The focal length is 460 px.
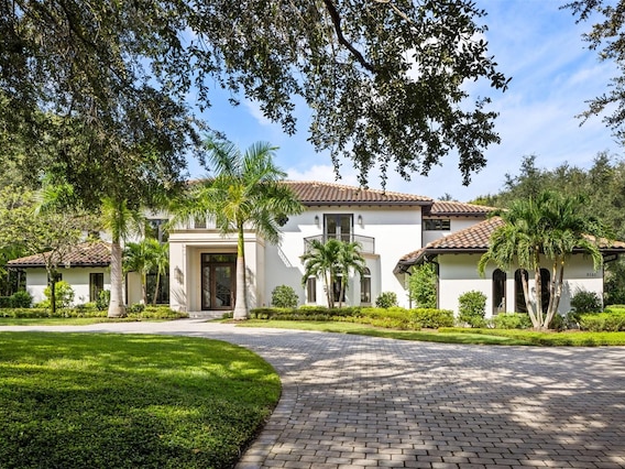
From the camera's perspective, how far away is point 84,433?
424cm

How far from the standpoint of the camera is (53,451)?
379 centimetres

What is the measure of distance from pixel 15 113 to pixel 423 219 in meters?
24.4

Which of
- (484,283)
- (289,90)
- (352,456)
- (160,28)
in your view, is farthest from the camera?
(484,283)

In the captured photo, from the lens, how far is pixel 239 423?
5207 mm

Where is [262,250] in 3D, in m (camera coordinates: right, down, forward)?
(-2.96, 0.94, 26.81)

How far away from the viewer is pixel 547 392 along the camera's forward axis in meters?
7.49

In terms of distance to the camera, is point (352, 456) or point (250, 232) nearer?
point (352, 456)

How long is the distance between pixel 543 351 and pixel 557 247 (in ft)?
18.5

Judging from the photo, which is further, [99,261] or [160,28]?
[99,261]

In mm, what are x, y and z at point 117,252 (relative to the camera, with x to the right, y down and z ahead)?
(-9452, 877, 21834)

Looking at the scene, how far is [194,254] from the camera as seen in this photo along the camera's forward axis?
26665 mm

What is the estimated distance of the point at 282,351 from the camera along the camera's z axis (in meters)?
11.5

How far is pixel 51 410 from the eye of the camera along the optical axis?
4682 mm

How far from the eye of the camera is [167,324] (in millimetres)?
20159

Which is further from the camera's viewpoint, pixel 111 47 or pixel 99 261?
pixel 99 261

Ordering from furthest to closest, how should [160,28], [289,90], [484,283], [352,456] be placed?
[484,283] → [289,90] → [160,28] → [352,456]

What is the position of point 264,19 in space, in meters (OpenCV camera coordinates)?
(-0.61, -2.73, 5.77)

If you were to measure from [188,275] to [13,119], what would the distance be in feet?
58.8

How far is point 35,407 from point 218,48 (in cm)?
499

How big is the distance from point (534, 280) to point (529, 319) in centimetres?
164

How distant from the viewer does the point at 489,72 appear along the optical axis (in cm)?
523

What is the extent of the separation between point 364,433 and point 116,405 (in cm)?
286
